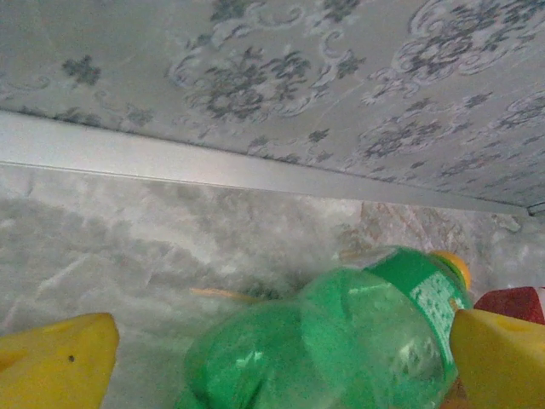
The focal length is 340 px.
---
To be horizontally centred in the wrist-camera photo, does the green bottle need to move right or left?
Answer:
Left
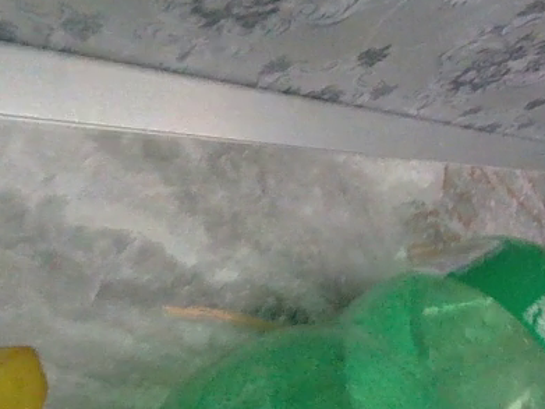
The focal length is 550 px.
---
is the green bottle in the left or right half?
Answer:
Right
